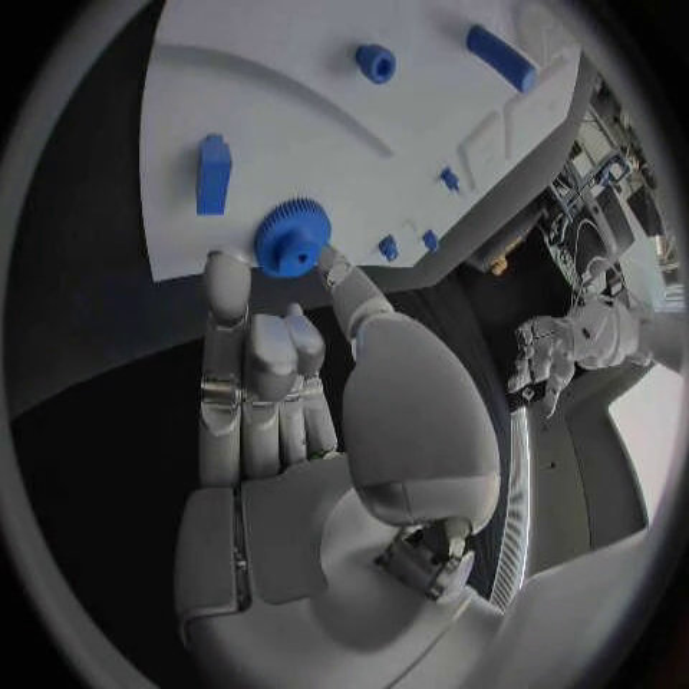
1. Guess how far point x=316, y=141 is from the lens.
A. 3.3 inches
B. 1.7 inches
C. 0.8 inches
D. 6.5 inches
A. 3.3 inches
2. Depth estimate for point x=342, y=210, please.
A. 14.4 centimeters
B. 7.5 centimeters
A. 14.4 centimeters
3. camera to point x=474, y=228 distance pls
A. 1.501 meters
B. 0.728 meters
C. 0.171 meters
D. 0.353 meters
D. 0.353 meters
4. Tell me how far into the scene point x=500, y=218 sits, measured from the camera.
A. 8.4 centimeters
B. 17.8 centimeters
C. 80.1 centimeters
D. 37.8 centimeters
D. 37.8 centimeters
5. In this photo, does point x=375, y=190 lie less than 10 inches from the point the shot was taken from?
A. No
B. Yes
B. Yes
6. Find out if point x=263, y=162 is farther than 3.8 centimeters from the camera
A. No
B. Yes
B. Yes
